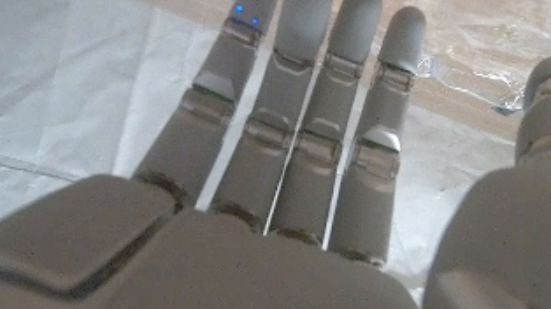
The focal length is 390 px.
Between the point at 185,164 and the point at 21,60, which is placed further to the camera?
the point at 21,60

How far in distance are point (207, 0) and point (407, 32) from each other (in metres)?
0.31

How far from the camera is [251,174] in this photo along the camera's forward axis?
0.11m

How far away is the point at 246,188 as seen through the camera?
10.5 cm

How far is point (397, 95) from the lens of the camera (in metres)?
0.12

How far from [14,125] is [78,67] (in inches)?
4.47

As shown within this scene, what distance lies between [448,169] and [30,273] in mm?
619

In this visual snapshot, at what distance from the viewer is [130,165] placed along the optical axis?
23.49 inches

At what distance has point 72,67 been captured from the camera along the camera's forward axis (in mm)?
582

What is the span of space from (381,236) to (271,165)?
0.117 feet

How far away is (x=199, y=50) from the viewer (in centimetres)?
58.1

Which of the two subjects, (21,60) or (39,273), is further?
(21,60)

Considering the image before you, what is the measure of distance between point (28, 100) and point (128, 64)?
142 millimetres

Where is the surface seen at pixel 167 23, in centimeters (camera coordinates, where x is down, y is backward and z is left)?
(-17.3, -57.7, 15.0)

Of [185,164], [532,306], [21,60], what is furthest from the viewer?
[21,60]

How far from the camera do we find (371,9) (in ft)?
0.40

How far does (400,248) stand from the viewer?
0.59m

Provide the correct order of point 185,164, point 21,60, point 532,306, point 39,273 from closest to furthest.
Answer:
1. point 532,306
2. point 39,273
3. point 185,164
4. point 21,60

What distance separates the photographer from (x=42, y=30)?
1.889 ft

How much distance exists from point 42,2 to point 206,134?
1.913ft

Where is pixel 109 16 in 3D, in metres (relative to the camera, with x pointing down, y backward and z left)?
(-0.179, -0.575, 0.228)

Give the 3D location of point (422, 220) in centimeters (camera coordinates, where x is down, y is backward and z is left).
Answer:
(9.5, -59.0, -23.2)
